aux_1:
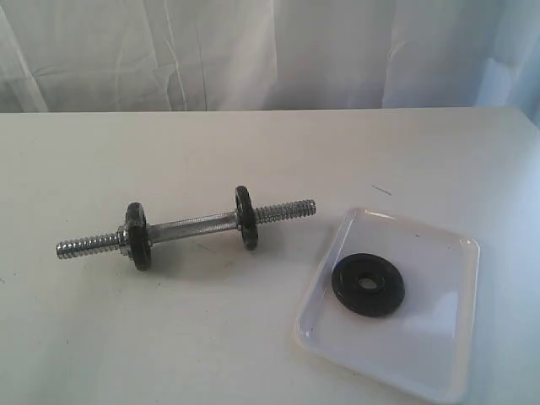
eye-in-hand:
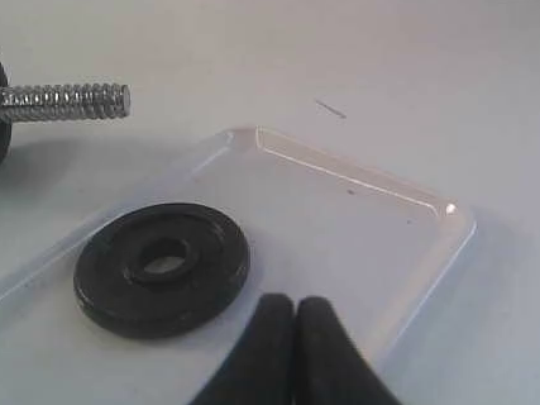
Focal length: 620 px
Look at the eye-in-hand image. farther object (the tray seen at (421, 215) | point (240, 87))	point (240, 87)
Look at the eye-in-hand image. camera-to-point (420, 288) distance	34.3 cm
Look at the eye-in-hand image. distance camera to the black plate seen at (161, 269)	36.8 cm
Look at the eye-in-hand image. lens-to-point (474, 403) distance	28.7 cm
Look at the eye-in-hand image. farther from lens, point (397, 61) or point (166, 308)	point (397, 61)
